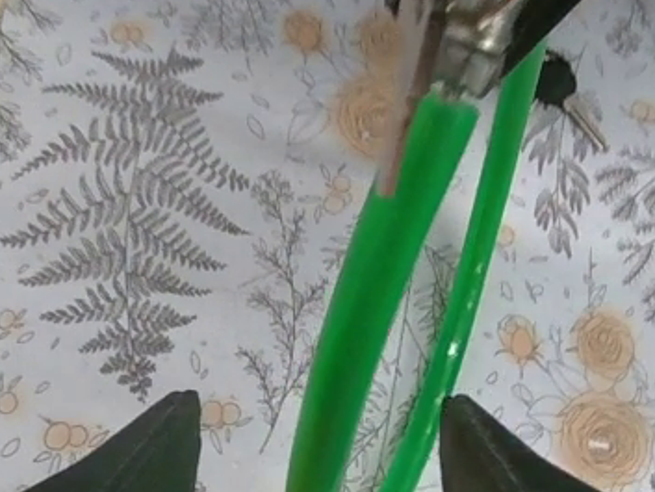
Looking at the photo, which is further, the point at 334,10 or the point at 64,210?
the point at 334,10

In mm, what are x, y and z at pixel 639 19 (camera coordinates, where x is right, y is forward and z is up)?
(157, 408, 113)

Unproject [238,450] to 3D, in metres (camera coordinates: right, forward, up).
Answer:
(-0.035, 0.313, -0.081)

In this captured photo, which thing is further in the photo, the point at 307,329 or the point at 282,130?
the point at 282,130

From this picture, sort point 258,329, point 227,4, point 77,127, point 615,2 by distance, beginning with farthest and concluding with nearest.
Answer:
point 615,2, point 227,4, point 77,127, point 258,329

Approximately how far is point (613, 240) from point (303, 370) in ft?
0.507

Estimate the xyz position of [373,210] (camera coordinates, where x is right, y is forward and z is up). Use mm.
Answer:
(7, 126, 5)

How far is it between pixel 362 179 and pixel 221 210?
0.064 m

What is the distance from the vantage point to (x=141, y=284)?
332 mm

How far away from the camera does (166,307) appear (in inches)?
12.98

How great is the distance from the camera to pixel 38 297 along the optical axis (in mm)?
325

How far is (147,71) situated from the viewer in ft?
1.201

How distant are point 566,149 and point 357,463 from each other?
0.177m

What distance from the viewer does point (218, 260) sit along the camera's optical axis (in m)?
0.339

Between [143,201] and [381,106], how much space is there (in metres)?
0.116

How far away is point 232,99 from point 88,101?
0.064m

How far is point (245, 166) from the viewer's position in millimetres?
356

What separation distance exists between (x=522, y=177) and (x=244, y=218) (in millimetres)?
129

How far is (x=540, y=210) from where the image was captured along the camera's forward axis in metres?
0.365

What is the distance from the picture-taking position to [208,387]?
1.051ft

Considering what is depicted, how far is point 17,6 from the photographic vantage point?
14.57 inches

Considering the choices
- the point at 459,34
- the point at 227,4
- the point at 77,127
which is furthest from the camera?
the point at 227,4
